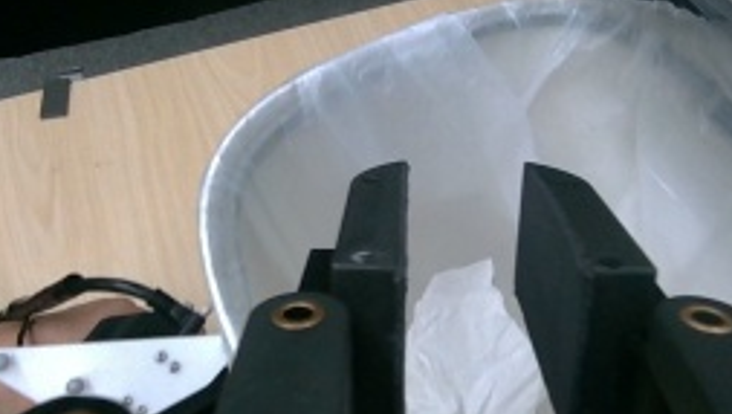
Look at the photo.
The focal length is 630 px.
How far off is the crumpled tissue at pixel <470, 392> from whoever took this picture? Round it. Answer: 0.28 metres
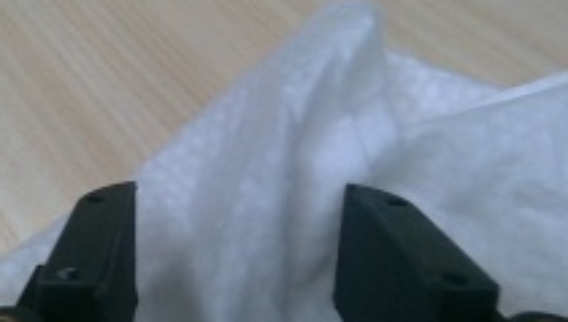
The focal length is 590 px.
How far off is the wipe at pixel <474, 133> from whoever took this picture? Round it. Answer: 0.11 metres
